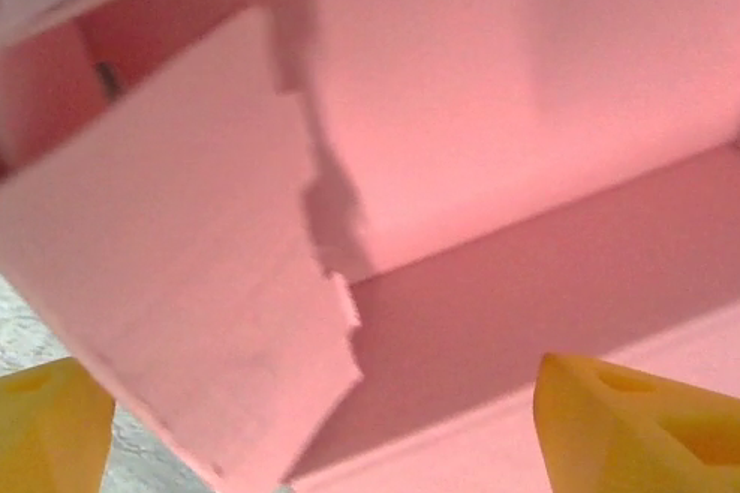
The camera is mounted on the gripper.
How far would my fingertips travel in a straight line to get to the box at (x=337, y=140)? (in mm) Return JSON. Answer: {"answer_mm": 46}
